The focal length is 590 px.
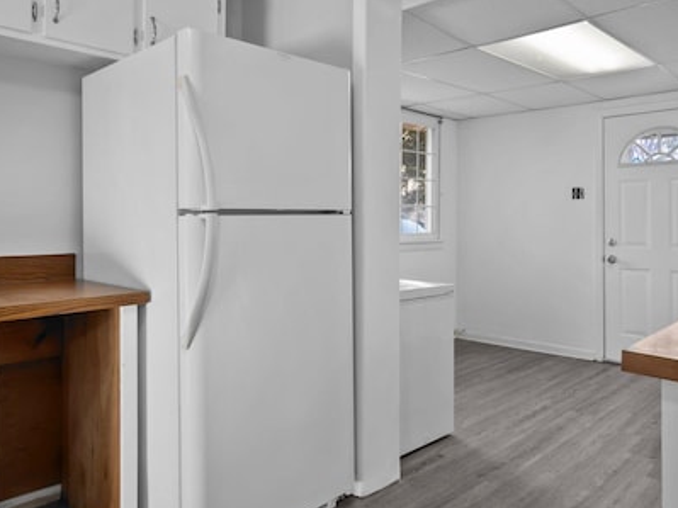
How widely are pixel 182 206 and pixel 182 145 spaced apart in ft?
0.64

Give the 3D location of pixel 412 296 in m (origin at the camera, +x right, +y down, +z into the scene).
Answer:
(0.37, 0.21, 3.02)

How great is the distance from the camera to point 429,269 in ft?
18.5

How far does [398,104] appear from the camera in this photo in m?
2.64

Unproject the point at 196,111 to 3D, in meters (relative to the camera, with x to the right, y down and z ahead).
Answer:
(-0.45, -0.45, 1.81)

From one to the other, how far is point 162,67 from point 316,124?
603 mm

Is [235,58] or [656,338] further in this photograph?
[235,58]

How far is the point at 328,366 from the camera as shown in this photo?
7.56ft

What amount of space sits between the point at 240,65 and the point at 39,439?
1.76m

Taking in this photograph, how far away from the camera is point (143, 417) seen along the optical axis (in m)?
2.06

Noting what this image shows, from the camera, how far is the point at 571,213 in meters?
5.24

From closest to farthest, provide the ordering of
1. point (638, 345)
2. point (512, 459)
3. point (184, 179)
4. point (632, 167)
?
1. point (638, 345)
2. point (184, 179)
3. point (512, 459)
4. point (632, 167)

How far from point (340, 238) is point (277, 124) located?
0.53 m

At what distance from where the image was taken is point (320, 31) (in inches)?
104

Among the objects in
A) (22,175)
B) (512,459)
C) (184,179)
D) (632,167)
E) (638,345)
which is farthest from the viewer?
(632,167)

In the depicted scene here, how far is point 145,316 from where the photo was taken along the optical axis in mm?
2031

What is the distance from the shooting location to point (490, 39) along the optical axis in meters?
3.35

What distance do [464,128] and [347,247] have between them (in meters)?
3.93

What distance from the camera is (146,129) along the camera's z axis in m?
2.00

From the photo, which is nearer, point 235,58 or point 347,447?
point 235,58

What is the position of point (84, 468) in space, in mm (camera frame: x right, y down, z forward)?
(-987, 824, 2265)

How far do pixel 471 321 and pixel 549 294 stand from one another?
0.87 m

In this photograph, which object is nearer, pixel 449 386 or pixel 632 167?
pixel 449 386
